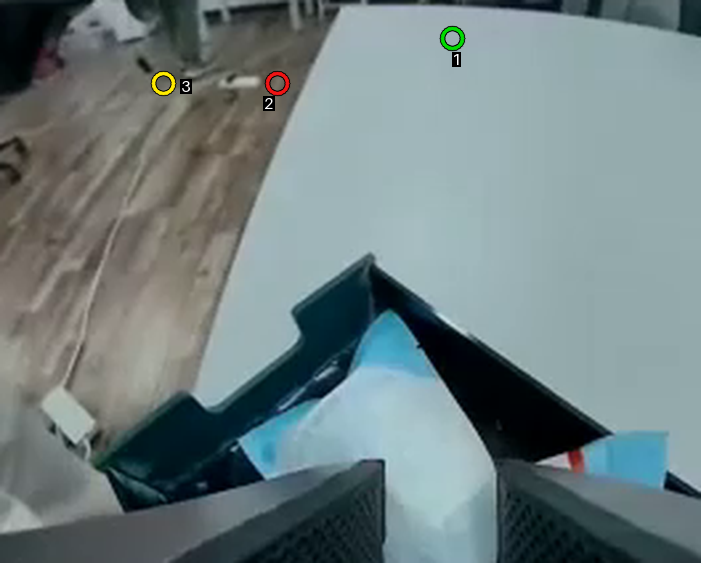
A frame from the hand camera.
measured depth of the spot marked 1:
467 mm
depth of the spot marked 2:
2073 mm
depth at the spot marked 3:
2311 mm
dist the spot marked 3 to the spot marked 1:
2438 mm
